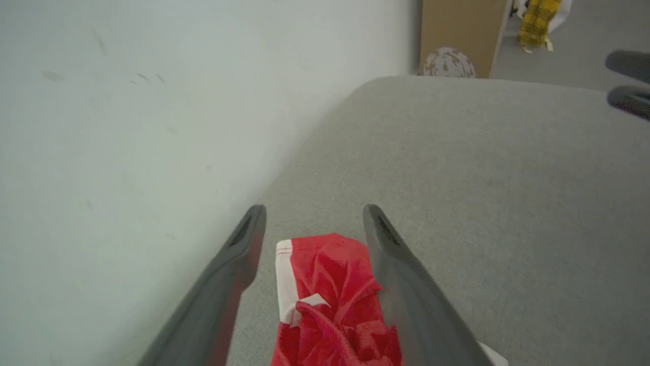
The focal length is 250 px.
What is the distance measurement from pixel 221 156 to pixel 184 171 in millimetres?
65

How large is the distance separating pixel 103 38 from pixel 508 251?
47.7 cm

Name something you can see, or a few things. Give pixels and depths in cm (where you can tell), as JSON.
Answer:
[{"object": "shorts", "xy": [330, 284], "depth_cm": 25.3}, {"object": "cardboard box", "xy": [460, 30]}]

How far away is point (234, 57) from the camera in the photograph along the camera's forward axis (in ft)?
1.262

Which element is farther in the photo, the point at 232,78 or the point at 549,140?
the point at 232,78

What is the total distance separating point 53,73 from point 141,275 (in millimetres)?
295

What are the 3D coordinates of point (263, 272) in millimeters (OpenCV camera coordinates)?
(-72, 115, 295)

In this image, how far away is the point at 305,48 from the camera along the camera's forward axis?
49.6 centimetres

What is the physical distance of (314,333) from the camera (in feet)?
0.675

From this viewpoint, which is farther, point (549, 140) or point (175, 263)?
point (175, 263)

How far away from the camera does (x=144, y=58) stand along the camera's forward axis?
0.294 m

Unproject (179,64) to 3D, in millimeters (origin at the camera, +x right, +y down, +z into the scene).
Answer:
(-192, -147, 327)

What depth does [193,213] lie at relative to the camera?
1.365 ft

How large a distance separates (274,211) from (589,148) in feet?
1.360

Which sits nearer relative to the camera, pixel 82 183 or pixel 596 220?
pixel 596 220

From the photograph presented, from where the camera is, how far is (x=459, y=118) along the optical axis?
0.371m

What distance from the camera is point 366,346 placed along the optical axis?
19.5 centimetres

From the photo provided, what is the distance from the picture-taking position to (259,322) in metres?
0.258
